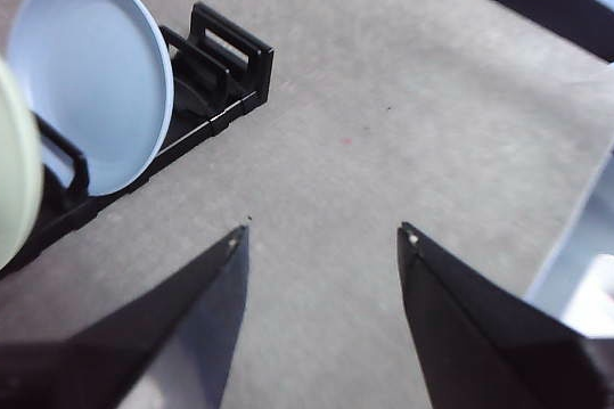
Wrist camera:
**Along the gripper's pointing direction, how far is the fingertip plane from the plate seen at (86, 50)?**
36.6cm

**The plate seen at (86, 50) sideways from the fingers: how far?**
left by 22.1cm

